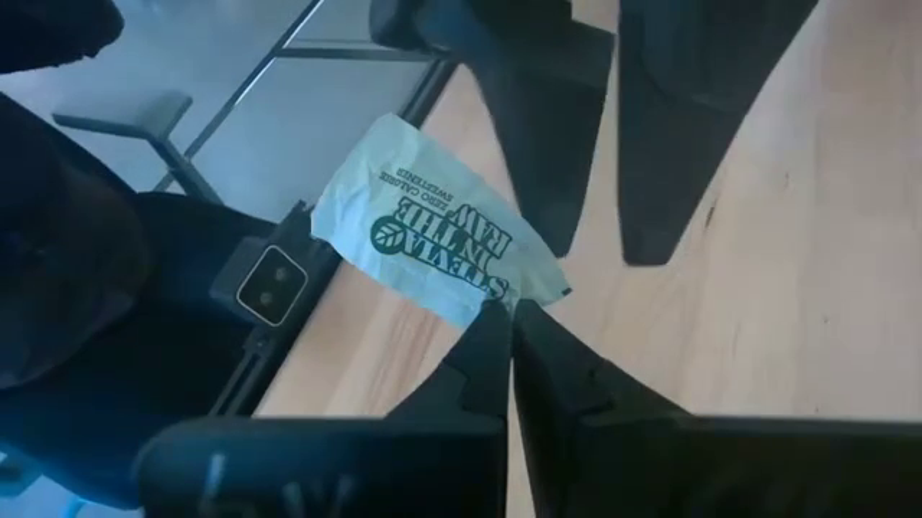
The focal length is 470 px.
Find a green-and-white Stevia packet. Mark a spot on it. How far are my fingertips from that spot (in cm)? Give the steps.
Where the fingertips would meet: at (505, 336), depth ≈ 10.9 cm
Green-and-white Stevia packet: at (411, 216), depth ≈ 11.1 cm
Forward = object depth - fingertip depth = 11.1 - 10.9 = 0.2 cm
Right of the fingertips ≈ -2.2 cm
Down from the fingertips ≈ -2.8 cm
Distance = √(forward² + right² + down²) = √(0.2² + (-2.2)² + (-2.8)²) = 3.6 cm
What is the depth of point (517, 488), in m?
0.232
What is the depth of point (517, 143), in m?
0.131
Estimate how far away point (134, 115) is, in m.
0.751
